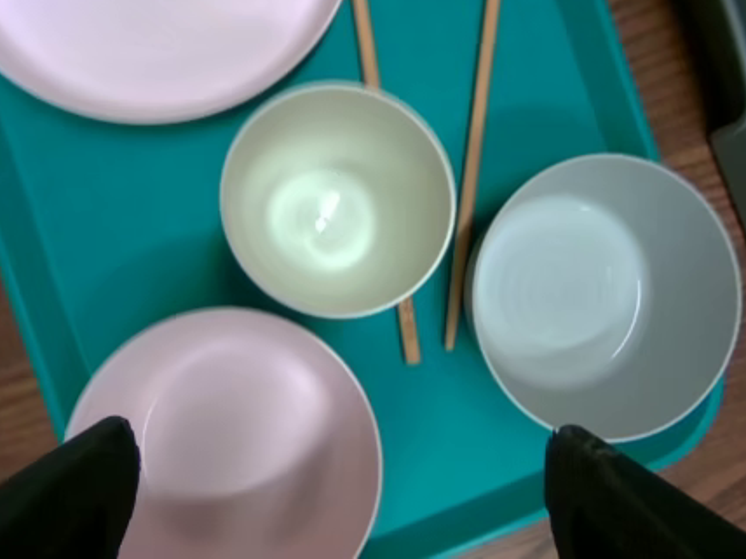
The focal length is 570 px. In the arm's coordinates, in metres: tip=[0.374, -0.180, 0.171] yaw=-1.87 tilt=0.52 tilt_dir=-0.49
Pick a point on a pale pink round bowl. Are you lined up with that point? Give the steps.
Pale pink round bowl: at (236, 394)
Where the gripper would land: (306, 344)
Offset right in the picture ~ -0.030 m
Offset up in the picture ~ -0.026 m
Picture right, in the arm's axes = (cos(yaw), sin(yaw)) = (cos(-1.87), sin(-1.87)) = (-0.295, -0.956)
Picture up, in the arm's axes = (-sin(yaw), cos(yaw)) = (0.956, -0.295)
Move = offset right * picture right + offset up * picture up = -0.030 * (-0.295, -0.956) + (-0.026) * (0.956, -0.295) = (-0.016, 0.036) m
Target = tip + move = (0.374, -0.180) + (-0.016, 0.036) = (0.358, -0.144) m
Length of the move = sqrt((-0.016)**2 + 0.036**2) = 0.039 m
Lined up (within 0.02 m)? 0.039 >= 0.02, so no
